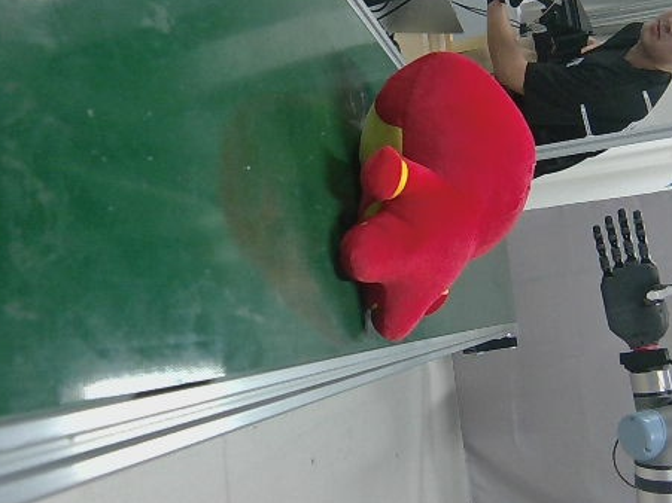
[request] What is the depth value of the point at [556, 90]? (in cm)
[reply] ~183.2 cm
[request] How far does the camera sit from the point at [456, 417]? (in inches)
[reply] ~67.1 in
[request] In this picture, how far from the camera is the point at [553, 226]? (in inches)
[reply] ~66.6 in
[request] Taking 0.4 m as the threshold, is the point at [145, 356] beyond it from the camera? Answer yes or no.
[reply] no
